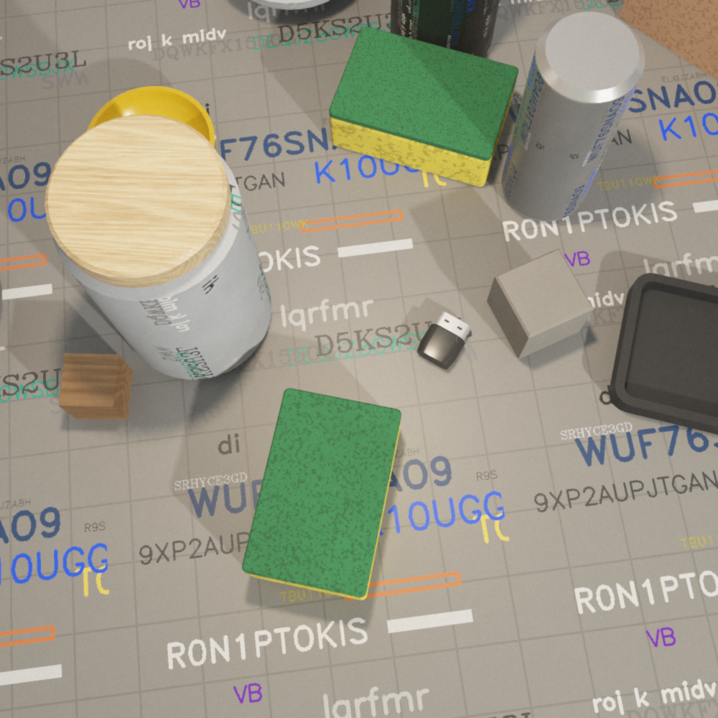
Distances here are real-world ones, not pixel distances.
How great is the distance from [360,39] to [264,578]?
326 mm

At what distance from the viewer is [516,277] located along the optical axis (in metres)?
0.498

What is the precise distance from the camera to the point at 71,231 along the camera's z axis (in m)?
0.390

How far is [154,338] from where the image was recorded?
1.481ft

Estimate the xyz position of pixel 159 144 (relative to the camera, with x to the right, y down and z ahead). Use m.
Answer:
(-0.090, -0.096, 0.402)

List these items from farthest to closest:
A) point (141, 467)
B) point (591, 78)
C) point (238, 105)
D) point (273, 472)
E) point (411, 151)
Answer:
point (238, 105), point (411, 151), point (141, 467), point (273, 472), point (591, 78)

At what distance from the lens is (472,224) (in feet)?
1.814

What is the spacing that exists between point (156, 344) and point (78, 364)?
64mm

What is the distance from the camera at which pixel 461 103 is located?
535 millimetres

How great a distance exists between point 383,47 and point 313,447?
0.251 meters

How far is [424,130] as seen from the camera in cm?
53.0

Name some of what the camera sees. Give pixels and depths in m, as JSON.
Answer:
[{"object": "sponge", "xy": [421, 105], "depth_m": 0.535}, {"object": "jar", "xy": [161, 243], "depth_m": 0.387}]

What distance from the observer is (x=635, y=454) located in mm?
507

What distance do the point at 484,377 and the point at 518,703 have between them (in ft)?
0.586

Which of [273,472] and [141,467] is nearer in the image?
[273,472]

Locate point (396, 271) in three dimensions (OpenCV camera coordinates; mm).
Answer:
(23, -53, 544)

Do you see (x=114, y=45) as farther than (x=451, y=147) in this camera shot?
Yes

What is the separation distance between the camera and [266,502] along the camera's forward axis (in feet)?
1.533
